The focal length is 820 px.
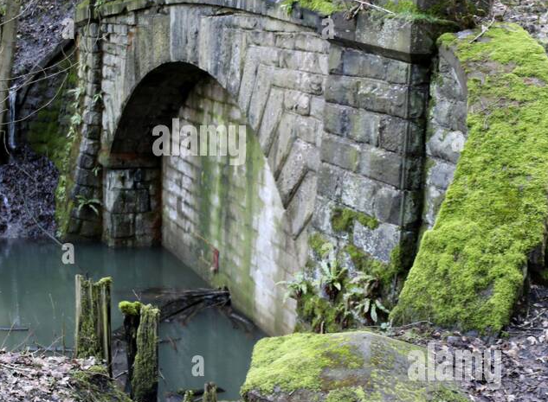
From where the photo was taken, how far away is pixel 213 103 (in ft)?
35.7

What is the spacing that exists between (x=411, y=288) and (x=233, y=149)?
5760mm

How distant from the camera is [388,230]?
229 inches

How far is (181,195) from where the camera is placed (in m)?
12.4

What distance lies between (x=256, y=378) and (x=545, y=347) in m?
1.48

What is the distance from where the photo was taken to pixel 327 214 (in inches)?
255

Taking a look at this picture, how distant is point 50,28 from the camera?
47.2 ft

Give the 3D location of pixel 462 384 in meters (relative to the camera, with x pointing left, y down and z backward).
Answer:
(-0.92, 0.90, -4.15)

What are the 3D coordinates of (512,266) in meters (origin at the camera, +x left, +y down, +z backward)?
(-1.31, 0.36, -4.68)

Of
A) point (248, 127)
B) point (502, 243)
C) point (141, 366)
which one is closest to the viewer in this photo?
point (502, 243)

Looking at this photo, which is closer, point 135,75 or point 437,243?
point 437,243

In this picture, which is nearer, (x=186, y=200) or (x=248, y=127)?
(x=248, y=127)

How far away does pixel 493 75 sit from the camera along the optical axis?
5.34 meters

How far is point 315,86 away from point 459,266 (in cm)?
247

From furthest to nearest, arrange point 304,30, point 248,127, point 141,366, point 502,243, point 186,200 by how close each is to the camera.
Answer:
point 186,200, point 248,127, point 304,30, point 141,366, point 502,243

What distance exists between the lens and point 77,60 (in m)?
13.2

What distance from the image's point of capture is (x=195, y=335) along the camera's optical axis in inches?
375

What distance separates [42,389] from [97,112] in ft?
28.0

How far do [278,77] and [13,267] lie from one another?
6.05 metres

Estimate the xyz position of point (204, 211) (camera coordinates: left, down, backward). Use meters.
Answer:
(0.97, 0.14, -11.41)

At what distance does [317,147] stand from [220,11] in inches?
92.3

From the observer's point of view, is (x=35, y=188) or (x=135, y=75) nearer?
(x=135, y=75)

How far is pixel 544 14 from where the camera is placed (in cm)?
820
